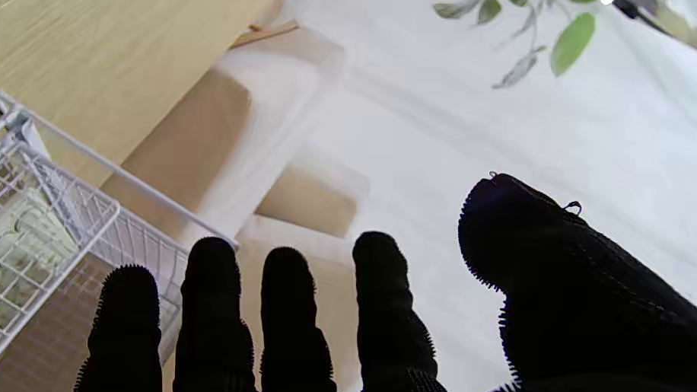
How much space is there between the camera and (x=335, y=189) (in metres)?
0.60

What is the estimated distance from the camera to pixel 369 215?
603mm

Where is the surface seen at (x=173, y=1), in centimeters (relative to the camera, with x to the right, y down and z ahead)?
(-16.0, -17.7, 37.1)

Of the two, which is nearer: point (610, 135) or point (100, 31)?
point (100, 31)

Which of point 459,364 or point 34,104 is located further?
point 459,364

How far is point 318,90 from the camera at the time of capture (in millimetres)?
643

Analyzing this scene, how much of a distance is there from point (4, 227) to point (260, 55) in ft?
1.51

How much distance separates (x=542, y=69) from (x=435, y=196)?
35.0 cm

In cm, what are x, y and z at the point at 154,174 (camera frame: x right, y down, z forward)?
(-23.9, -2.6, 50.0)

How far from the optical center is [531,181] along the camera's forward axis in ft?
2.29

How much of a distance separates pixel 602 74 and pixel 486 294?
0.51 metres

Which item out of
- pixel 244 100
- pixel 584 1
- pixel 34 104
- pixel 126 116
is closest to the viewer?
pixel 34 104

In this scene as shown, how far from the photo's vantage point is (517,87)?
75.2cm

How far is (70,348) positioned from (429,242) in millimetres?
460

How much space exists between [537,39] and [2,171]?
2.767ft

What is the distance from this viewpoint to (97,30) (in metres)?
0.30

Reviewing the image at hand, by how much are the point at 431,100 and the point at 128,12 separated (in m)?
0.49

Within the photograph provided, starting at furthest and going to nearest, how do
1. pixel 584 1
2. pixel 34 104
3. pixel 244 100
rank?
pixel 584 1 → pixel 244 100 → pixel 34 104

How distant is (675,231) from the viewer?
733 mm

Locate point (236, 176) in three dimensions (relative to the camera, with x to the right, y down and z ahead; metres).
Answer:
(-0.148, -0.026, 0.542)

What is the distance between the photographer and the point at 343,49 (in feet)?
2.25

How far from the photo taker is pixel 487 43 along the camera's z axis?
0.77 m

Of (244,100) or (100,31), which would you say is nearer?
(100,31)
